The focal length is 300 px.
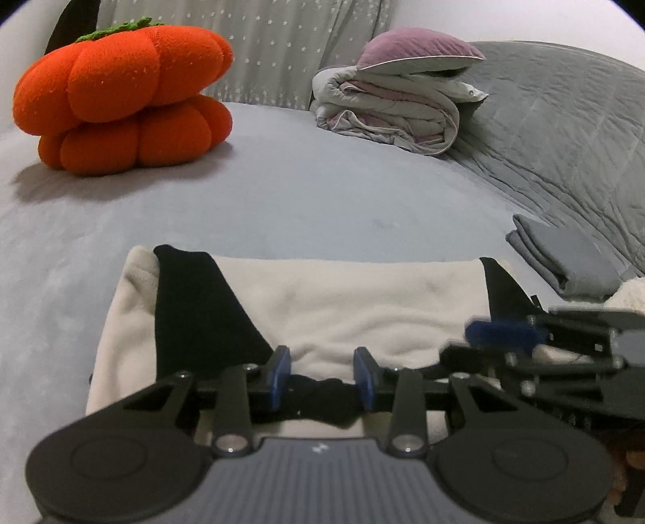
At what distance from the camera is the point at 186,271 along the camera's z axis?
0.534 feet

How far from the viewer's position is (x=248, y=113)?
0.918 metres

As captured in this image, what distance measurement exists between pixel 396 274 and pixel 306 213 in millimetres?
153

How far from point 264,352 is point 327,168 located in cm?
44.8

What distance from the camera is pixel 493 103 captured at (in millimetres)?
843

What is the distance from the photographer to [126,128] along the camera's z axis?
31.2 centimetres

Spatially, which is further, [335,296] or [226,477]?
[335,296]

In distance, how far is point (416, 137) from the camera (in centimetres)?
93.7

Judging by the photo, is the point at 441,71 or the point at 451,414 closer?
the point at 451,414

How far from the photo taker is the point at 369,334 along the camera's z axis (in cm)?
18.3

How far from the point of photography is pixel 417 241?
1.164 feet

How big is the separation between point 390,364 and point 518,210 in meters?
0.686

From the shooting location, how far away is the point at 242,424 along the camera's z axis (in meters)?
0.066

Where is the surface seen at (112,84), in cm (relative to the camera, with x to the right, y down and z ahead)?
(-23.9, -22.8, 22.5)

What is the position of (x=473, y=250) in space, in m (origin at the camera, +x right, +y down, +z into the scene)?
(0.211, -0.045, 0.379)

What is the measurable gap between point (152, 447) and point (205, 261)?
5.29 inches

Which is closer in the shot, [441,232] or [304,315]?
[304,315]

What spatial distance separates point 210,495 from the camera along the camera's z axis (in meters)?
0.043

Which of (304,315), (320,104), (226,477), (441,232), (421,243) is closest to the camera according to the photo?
(226,477)

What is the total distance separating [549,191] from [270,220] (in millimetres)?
789

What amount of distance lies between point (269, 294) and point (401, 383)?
11.2 centimetres

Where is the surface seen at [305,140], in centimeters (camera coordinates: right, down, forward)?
(-3.7, -35.3, 68.9)

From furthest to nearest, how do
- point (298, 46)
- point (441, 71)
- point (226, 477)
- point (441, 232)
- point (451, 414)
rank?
point (298, 46) → point (441, 71) → point (441, 232) → point (451, 414) → point (226, 477)
